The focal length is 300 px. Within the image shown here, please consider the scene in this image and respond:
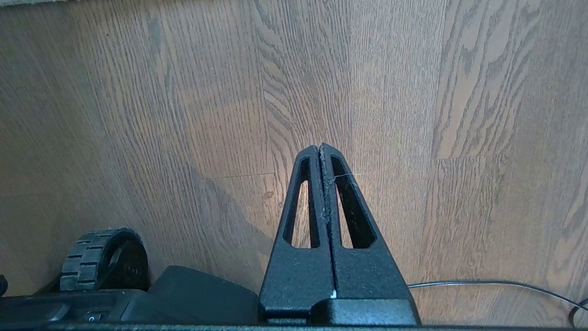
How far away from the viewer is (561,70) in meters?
0.409

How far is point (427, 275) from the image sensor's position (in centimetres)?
55.1

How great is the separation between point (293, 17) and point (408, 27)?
0.151 m

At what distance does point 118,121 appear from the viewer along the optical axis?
17.51 inches

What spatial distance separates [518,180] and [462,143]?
0.128m

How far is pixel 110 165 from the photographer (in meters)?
0.474

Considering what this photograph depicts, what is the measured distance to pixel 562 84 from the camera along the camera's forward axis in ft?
1.369

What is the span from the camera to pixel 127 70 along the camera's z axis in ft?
1.359

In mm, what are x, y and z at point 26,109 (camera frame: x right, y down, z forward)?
(-398, -87, 439)

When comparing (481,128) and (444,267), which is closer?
(481,128)

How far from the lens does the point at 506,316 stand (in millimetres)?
598

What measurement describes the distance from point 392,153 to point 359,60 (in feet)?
0.490

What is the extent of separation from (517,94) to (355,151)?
24.3 cm

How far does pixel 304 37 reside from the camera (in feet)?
1.290

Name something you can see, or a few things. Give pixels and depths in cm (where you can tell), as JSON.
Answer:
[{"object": "thin cable", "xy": [478, 282]}, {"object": "wheel", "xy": [103, 259], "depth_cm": 42.9}]

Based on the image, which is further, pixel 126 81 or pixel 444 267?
pixel 444 267

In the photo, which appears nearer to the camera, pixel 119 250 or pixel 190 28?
pixel 190 28

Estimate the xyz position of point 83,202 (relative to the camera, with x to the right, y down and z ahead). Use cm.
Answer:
(-35.9, 5.8, 50.3)
